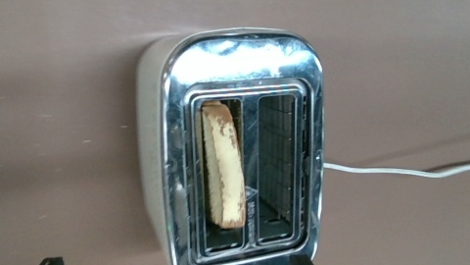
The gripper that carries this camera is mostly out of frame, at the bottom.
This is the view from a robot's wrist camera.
How far ahead of the fingertips, along the approach axis, is the bread?
Answer: 0.138 m
Sighting down the gripper, is the bread within 0.01 m of that line?
Answer: No
